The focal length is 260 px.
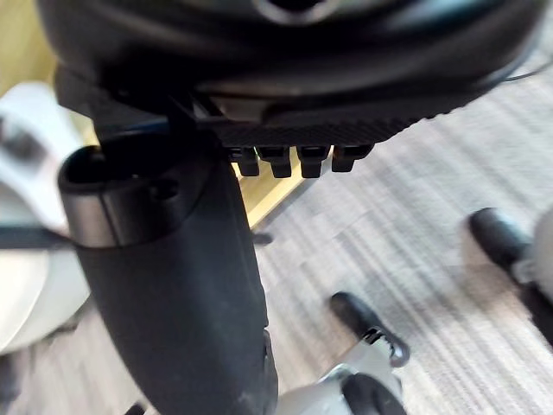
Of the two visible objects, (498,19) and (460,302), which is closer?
(498,19)

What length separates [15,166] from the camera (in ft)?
0.935

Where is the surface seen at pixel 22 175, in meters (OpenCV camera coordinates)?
(-0.291, -0.041, 0.284)

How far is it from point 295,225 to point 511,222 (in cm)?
43.6

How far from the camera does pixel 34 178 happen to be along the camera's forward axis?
0.277 metres

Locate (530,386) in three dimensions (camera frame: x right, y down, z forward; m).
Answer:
(0.440, 0.310, 0.446)

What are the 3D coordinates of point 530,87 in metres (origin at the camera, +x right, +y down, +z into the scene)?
(0.472, -0.237, 0.485)

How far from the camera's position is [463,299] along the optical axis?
50.2 centimetres

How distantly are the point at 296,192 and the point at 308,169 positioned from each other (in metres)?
0.543

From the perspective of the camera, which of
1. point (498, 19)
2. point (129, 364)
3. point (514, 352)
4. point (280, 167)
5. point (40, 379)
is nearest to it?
point (498, 19)

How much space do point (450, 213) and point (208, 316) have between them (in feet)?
1.932

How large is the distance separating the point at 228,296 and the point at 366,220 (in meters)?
0.571

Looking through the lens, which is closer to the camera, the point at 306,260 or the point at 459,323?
the point at 459,323

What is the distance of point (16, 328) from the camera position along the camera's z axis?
0.631 meters

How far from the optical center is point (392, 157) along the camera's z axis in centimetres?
58.5

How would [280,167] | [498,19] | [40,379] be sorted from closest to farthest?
1. [498,19]
2. [280,167]
3. [40,379]

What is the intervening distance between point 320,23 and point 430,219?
1.932 ft

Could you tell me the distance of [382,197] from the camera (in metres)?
0.586

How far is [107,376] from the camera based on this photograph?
938 millimetres

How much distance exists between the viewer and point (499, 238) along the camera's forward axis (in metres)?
0.465

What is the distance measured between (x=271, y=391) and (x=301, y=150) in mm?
93

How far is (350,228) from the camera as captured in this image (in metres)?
0.610

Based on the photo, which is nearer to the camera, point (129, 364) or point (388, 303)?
point (129, 364)
